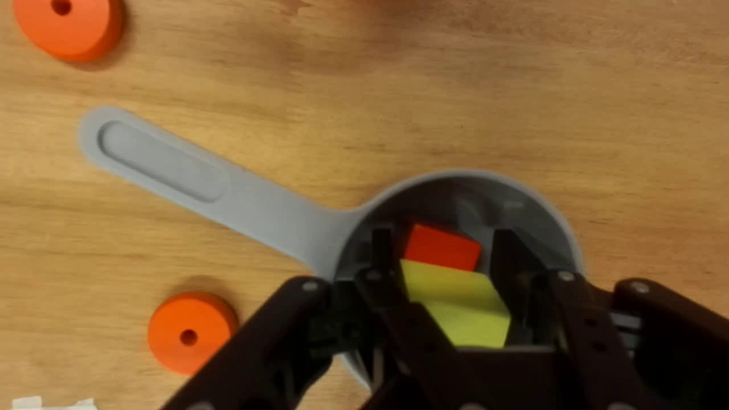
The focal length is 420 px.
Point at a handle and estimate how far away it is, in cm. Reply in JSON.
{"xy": [130, 147], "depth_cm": 17.8}
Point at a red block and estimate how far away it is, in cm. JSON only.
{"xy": [457, 251], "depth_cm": 16.7}
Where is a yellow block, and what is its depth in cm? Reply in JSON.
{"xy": [469, 316], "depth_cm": 13.9}
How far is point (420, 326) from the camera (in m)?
0.095
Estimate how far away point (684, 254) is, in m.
0.205
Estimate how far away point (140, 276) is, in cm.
18.6
